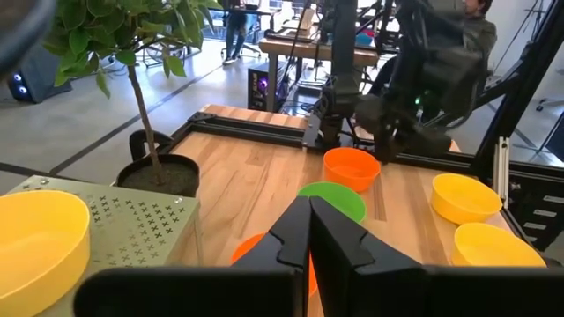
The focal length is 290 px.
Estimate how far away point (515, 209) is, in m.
0.704
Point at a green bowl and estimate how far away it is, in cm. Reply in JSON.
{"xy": [341, 197], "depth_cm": 53.7}
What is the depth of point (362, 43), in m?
2.129
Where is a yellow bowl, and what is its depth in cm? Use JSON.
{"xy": [488, 246], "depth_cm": 46.8}
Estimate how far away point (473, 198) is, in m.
0.574
